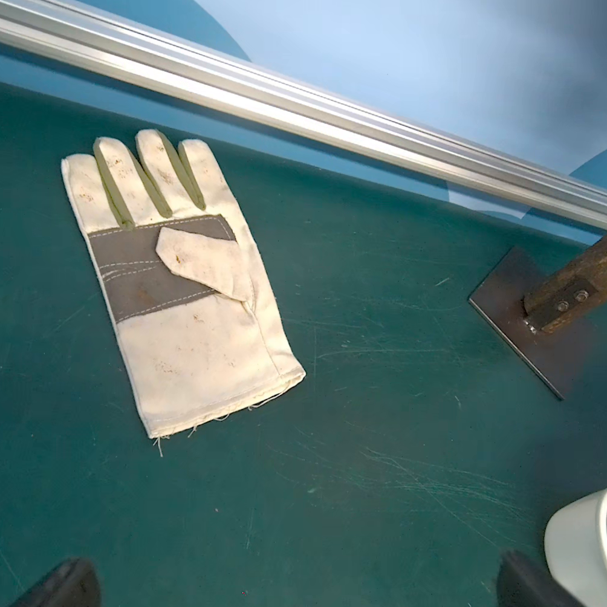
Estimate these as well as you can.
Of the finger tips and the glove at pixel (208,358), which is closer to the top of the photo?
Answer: the glove at pixel (208,358)
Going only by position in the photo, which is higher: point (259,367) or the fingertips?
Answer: point (259,367)
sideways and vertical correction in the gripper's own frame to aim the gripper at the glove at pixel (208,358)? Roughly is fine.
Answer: 7 centimetres to the left, 7 centimetres down
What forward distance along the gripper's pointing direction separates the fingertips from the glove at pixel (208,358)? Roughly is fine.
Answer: 20 centimetres
